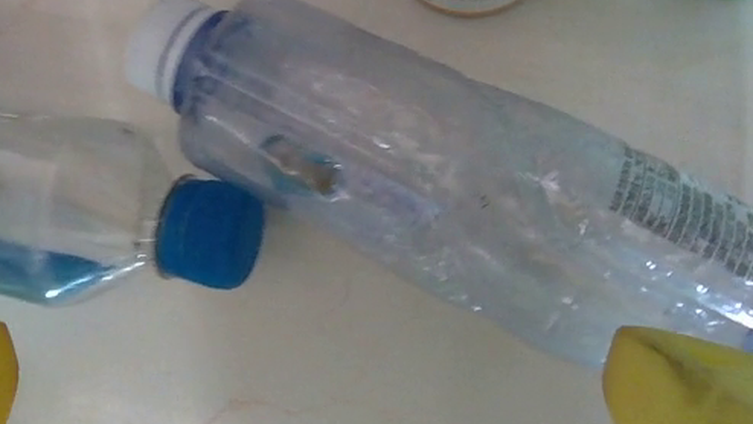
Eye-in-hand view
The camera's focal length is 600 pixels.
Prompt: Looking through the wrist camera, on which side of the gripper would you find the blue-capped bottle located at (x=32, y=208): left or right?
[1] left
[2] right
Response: 1

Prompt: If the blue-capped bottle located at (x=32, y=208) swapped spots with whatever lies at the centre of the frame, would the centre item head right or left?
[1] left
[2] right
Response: 1

